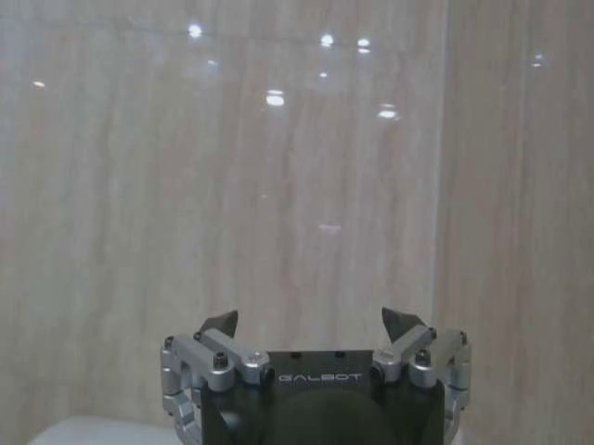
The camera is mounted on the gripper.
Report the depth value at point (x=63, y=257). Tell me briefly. The camera sees point (x=63, y=257) at a depth of 26.7 in.
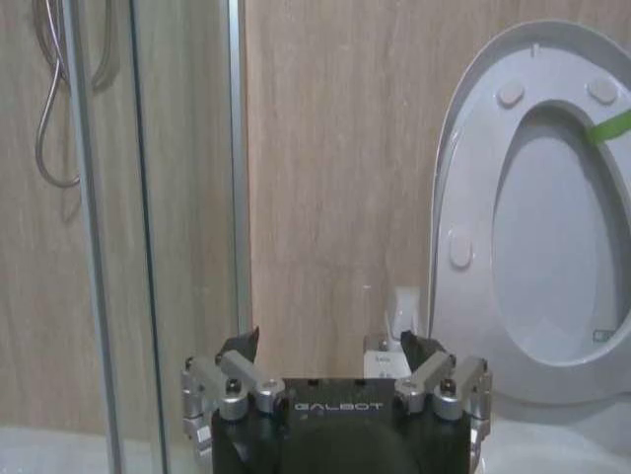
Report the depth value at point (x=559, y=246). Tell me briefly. The camera sees point (x=559, y=246) at a depth of 20.9 in.
